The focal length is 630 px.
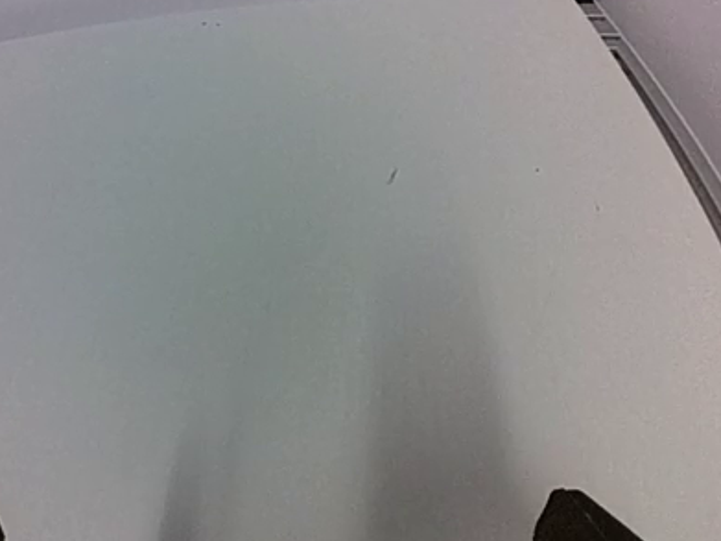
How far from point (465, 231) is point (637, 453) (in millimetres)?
110

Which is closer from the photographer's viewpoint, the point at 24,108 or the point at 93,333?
the point at 93,333

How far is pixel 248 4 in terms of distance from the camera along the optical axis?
448mm

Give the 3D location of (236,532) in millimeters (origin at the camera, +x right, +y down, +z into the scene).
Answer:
(-34, 77, 172)

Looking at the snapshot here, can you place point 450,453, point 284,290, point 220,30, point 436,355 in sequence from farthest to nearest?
point 220,30, point 284,290, point 436,355, point 450,453

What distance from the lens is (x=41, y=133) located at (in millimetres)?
317

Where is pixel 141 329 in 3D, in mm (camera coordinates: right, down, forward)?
(-80, 23, 223)

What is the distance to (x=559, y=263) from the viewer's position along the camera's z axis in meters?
0.239

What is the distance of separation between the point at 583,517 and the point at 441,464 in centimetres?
10.0

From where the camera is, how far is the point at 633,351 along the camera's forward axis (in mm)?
210

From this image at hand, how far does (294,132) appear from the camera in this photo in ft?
0.994

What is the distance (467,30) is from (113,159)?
0.736ft

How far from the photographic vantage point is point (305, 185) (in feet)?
0.903

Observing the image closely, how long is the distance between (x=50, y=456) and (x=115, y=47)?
11.65 inches

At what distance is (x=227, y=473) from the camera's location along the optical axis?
0.606 feet

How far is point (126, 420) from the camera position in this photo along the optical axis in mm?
198

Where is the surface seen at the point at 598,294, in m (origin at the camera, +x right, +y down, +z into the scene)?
(0.089, 0.010, 0.227)

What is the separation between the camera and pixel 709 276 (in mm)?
230

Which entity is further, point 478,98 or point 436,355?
point 478,98

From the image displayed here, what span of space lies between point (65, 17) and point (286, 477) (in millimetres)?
425

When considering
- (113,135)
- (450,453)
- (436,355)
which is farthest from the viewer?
(113,135)

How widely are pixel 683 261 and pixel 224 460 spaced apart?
0.189 meters

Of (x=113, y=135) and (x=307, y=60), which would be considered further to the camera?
(x=307, y=60)
